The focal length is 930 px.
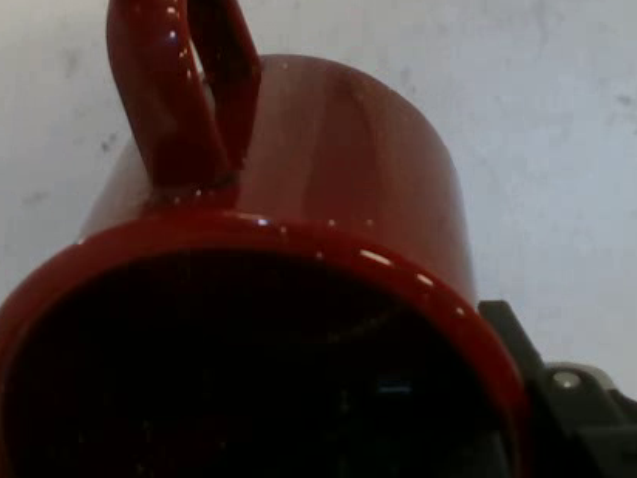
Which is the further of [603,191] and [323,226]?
[603,191]

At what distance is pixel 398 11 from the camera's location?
30.1 cm

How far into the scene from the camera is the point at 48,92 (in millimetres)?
316

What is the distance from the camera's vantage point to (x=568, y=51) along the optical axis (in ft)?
0.952

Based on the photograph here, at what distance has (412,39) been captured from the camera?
0.980 ft

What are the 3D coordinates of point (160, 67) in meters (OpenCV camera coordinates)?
(-0.021, -0.023, 0.123)

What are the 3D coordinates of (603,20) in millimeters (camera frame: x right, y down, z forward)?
(88, -68, 290)

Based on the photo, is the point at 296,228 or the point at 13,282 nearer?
the point at 296,228

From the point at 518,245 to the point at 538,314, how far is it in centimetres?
2.1

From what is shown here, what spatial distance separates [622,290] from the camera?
0.903ft

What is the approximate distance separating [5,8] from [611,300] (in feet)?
0.734

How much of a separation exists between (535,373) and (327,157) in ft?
0.151

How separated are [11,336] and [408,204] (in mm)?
61

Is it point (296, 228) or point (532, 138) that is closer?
point (296, 228)

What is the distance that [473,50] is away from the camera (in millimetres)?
295

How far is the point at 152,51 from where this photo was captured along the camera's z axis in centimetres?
12.3

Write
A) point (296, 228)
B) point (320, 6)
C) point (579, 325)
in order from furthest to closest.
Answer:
point (320, 6) > point (579, 325) > point (296, 228)

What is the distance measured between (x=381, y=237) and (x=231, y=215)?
0.021 metres

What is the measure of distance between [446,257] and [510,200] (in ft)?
0.504

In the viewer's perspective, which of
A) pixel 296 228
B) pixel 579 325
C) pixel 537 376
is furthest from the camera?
pixel 579 325

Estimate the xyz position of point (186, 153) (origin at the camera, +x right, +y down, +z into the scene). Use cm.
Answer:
(-1.8, -1.2, 12.9)

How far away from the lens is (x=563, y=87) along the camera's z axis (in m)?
0.289

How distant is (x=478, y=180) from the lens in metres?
0.288
